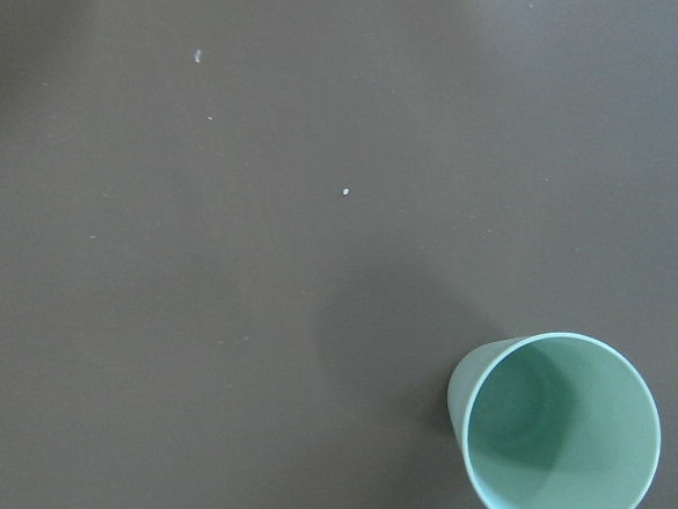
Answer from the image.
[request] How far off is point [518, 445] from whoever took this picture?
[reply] It's roughly 276 mm from the lens.
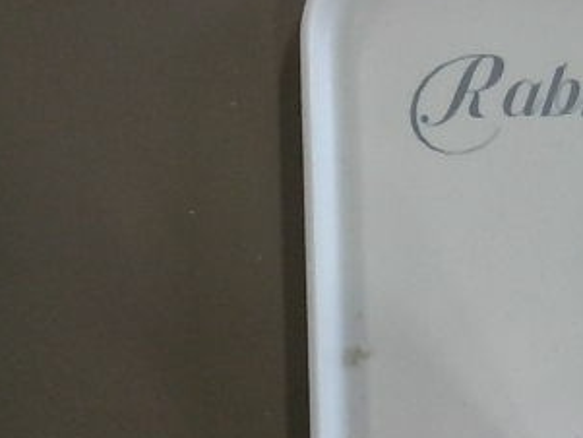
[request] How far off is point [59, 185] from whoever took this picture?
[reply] It's roughly 241 mm from the lens.
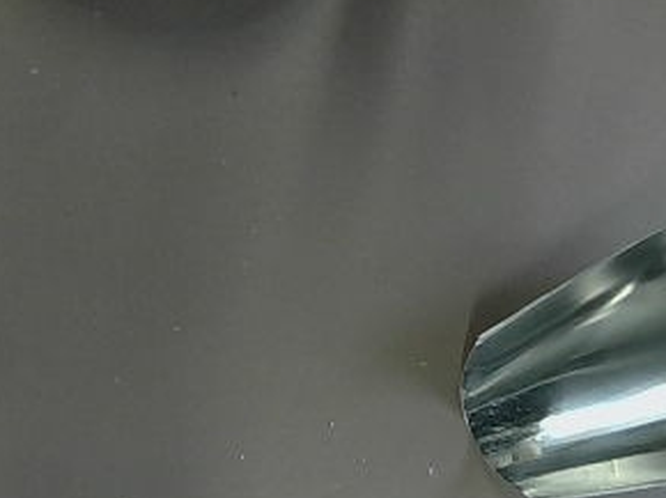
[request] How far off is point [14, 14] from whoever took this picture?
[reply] It's roughly 438 mm from the lens.
